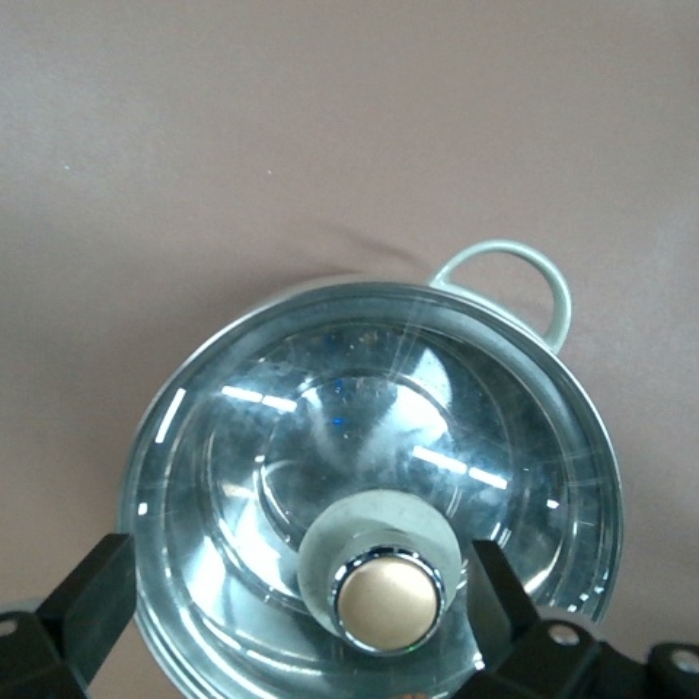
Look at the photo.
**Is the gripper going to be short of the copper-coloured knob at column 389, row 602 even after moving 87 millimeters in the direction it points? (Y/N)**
N

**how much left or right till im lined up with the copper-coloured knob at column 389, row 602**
29 millimeters to the right

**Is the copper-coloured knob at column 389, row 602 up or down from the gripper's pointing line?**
down

